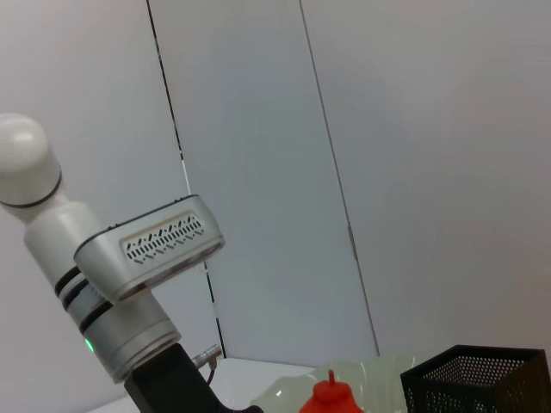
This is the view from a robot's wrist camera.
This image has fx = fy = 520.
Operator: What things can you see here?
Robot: A robot arm with a camera, a red object, a black mesh basket, a pale green plate-like item, and white panels.
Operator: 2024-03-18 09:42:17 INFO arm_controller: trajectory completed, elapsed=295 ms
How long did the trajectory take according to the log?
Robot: The log says the trajectory took 295 ms.
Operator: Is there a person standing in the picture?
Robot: No, nobody is visible.
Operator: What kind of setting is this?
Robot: It looks like a white work surface enclosed by plain white panels.
Operator: From where this photo was taken, how far away is the wall at pixel x=413, y=155? Report lengths in inches. Number only.
Robot: 24.6
Operator: Find the difference in distance from the camera, the spot at x=442, y=308 versus the spot at x=494, y=69. Report lengths in inches. Number only.
Robot: 3.6
Operator: Who's farther from the camera here, the spot at x=248, y=311 or the spot at x=21, y=381?
Robot: spot at x=248, y=311
Operator: Say the depth of the spot at x=526, y=103. Report lengths in inches. Number only.
Robot: 20.4
